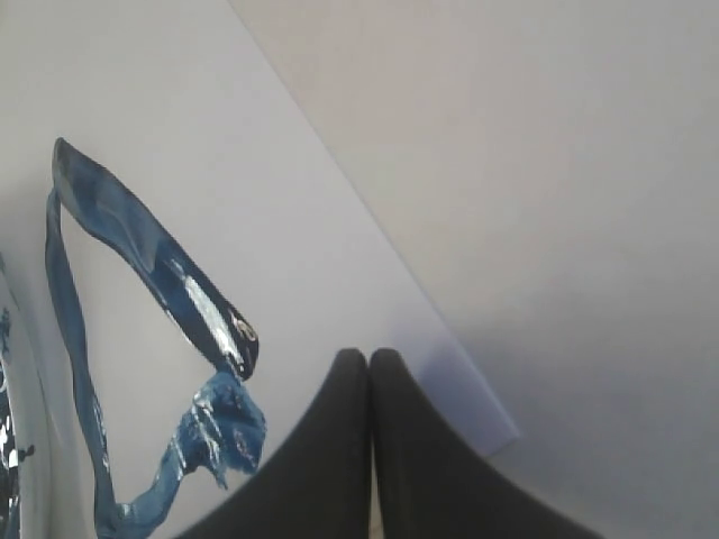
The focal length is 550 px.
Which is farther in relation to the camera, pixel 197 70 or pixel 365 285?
pixel 197 70

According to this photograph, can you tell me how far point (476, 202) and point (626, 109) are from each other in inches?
1.29

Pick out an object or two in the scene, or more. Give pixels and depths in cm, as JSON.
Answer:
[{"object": "triangle", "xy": [169, 270], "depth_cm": 19.2}, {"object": "paper", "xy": [281, 213], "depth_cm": 15.8}]

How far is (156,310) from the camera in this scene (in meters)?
0.204

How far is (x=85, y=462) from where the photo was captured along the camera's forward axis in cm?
25.1

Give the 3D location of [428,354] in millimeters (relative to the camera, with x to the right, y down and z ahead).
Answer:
(16, 25, 127)

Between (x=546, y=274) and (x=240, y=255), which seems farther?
(x=240, y=255)

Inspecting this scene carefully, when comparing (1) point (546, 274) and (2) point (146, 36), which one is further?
(2) point (146, 36)

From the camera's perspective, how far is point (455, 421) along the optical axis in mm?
123

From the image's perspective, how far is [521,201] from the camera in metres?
0.110

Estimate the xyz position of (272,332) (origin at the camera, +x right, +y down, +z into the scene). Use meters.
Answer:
(-0.025, 0.025, 0.162)

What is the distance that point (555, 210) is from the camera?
0.347ft

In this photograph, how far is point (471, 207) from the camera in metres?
0.118

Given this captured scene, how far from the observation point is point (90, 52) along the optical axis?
23.2 centimetres

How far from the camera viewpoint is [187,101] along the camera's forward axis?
186mm

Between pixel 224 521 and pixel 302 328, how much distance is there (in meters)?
0.094

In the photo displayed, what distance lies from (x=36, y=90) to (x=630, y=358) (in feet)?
0.928

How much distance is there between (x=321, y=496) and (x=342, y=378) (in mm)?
35
